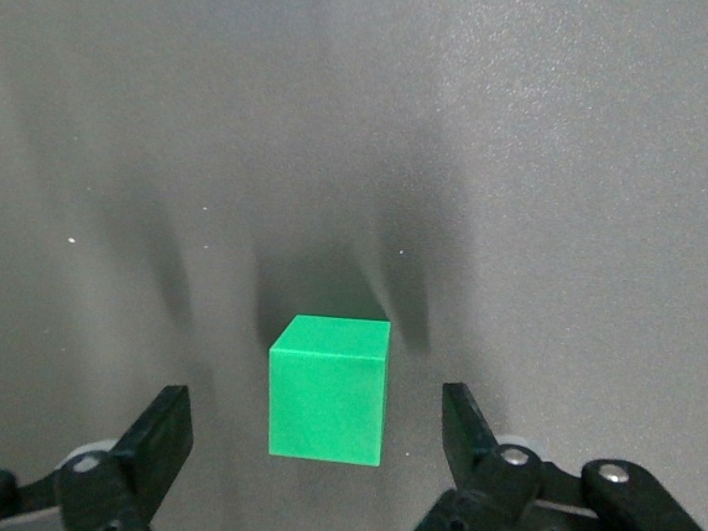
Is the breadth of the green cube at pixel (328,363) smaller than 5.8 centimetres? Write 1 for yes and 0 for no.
1
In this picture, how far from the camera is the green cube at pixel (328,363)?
13.9 centimetres
